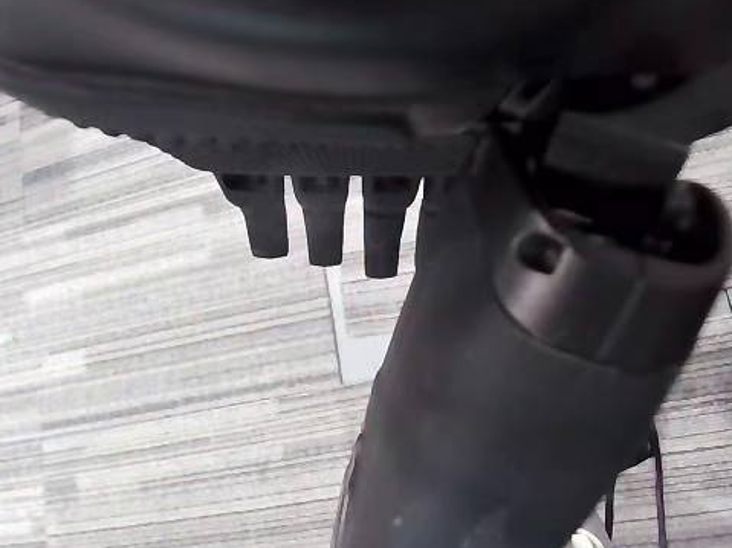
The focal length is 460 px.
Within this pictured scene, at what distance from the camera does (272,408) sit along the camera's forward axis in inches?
23.54

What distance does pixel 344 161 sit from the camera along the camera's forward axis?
0.073 m

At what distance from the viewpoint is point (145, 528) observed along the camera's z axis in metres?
0.617

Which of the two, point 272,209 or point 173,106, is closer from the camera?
point 173,106

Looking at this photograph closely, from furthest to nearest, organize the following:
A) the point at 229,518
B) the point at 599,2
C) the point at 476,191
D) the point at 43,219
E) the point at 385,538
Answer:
the point at 43,219 > the point at 229,518 > the point at 385,538 > the point at 476,191 > the point at 599,2

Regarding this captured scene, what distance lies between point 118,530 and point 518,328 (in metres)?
0.753

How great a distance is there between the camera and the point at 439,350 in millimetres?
81

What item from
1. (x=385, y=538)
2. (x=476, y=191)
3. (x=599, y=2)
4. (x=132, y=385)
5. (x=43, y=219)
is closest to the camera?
(x=599, y=2)

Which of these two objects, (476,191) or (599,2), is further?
(476,191)

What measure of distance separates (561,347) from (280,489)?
596 millimetres

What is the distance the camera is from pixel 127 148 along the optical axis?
2.395 ft

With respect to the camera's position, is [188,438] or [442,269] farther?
[188,438]

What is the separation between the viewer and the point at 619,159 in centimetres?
6.1

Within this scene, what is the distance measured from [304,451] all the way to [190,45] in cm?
58.8

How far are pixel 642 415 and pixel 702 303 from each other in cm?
2.1

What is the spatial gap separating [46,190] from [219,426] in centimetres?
48.2

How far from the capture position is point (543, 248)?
0.190ft

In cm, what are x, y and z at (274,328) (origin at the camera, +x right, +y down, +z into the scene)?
(-12.2, 7.4, 61.6)

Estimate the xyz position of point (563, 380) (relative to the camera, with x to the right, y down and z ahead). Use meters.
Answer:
(0.029, 0.016, 0.066)

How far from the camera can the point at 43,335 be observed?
2.341 feet

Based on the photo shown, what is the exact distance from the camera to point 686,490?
0.483 meters

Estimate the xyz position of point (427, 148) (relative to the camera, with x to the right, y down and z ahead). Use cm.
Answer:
(0.9, -1.8, 6.8)
